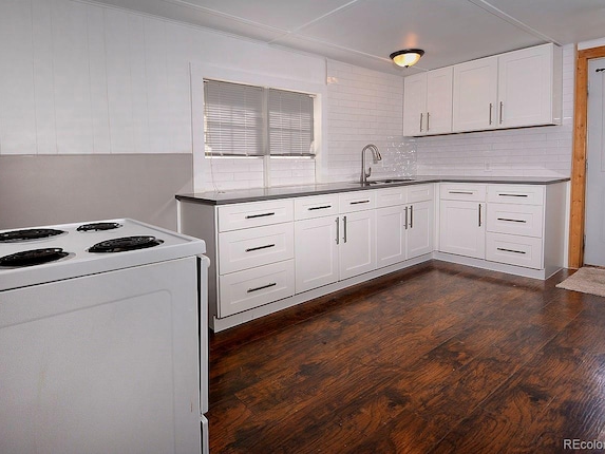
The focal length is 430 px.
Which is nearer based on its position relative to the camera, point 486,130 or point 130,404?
point 130,404

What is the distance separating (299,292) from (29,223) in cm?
203

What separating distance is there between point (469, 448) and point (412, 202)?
3213mm

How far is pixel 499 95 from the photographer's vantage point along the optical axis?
471 centimetres

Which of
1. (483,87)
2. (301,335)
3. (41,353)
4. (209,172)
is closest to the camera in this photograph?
(41,353)

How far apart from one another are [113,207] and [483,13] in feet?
10.7

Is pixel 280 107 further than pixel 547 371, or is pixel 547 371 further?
pixel 280 107

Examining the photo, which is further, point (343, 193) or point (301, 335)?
point (343, 193)

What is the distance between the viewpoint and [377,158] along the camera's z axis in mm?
4659

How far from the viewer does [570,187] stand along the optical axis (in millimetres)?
4667

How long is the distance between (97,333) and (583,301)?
378 centimetres

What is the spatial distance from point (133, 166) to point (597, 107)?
4.53 metres

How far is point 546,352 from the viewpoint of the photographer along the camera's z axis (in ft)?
8.78

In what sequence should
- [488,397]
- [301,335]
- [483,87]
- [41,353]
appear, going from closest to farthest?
[41,353]
[488,397]
[301,335]
[483,87]

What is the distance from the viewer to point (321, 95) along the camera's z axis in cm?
461

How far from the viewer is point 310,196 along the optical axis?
3.61 meters

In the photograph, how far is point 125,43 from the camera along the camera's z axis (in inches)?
125

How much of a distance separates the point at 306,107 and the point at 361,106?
87 cm

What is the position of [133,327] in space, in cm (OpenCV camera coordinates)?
(-46, 27, 117)

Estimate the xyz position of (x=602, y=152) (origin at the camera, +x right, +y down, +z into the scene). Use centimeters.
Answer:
(307, -76, 450)

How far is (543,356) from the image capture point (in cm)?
262

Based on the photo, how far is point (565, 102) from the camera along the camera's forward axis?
4.59 meters

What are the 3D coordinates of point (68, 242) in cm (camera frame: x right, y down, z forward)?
(-77, 5, 140)
